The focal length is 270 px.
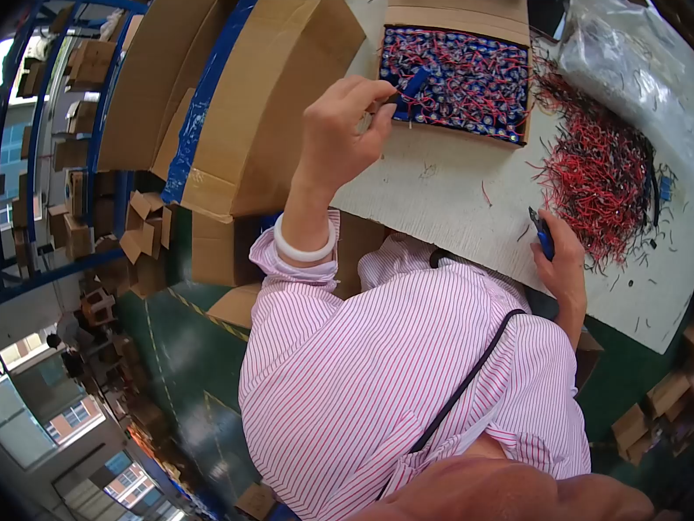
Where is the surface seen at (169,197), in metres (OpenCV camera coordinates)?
(-0.245, -0.086, 0.307)

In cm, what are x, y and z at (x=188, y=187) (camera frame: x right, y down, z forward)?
(-20.9, -9.5, 30.2)

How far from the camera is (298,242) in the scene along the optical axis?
28.9 centimetres

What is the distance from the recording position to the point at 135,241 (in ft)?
5.48

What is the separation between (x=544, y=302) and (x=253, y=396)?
0.53 m

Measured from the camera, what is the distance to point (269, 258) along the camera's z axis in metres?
0.33

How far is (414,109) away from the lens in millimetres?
318

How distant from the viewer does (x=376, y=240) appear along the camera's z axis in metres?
0.67

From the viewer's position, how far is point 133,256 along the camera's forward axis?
1.72 meters

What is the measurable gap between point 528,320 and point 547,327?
0.03 meters

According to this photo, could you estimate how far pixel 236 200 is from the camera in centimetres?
31.6

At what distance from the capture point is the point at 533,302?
1.429ft

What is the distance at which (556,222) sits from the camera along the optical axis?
27.1 cm

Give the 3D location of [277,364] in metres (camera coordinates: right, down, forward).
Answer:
(-0.058, 0.086, 0.208)
